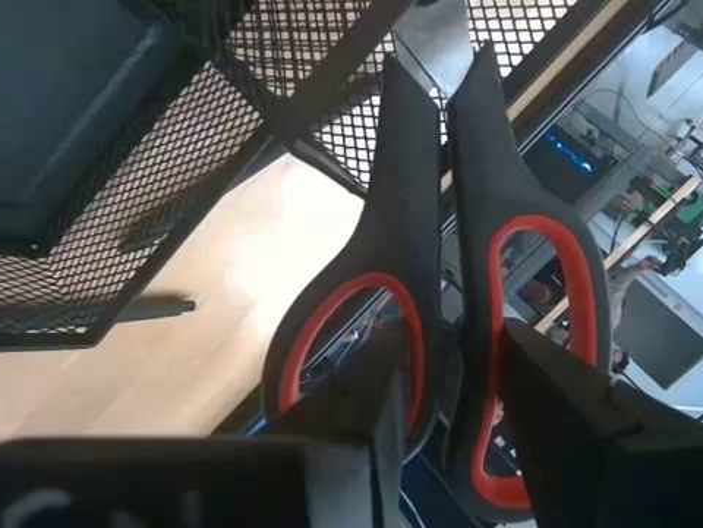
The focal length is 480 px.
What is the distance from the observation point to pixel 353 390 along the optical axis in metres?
0.069

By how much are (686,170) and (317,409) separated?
3216 millimetres

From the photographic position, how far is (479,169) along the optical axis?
0.101 metres

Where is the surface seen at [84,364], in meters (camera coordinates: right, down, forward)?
(-0.137, 0.052, 0.258)

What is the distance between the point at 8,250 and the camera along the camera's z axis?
0.179 meters

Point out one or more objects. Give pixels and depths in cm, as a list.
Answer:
- shut blades (434, 43): 10.9 cm
- red-handled scissors (434, 220): 10.2 cm

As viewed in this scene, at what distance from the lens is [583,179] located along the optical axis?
2.452 metres

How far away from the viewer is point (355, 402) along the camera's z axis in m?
0.067

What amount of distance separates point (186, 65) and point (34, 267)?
0.310ft

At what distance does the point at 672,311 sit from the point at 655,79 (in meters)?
1.517

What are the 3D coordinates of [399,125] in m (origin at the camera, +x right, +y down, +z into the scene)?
(0.011, -0.031, 0.105)

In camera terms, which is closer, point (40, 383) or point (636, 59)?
point (40, 383)

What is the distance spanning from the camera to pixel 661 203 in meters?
2.458

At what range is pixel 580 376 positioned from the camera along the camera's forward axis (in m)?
0.069

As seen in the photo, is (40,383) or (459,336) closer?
(459,336)

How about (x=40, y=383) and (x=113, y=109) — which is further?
(x=40, y=383)

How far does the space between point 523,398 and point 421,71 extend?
0.076 metres

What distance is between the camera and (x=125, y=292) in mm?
168
